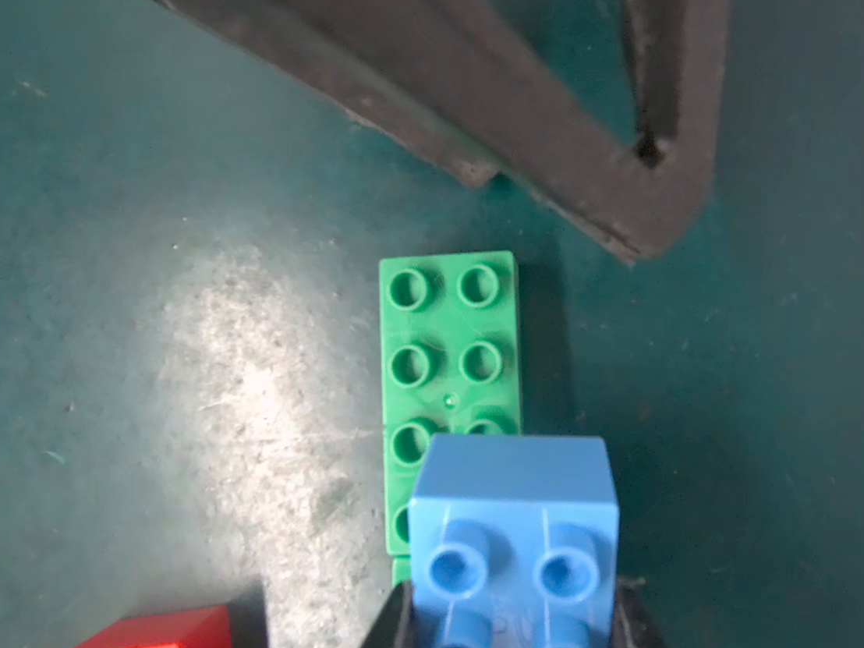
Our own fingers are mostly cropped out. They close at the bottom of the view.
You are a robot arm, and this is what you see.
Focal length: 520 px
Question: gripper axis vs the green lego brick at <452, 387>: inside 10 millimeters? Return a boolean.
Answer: False

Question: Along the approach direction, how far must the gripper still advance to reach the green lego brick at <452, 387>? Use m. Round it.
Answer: Projected onto the approach axis, the distance from the fingertips to the green lego brick at <452, 387> comes to 0.04 meters.

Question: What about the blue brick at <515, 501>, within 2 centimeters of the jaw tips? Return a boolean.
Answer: False

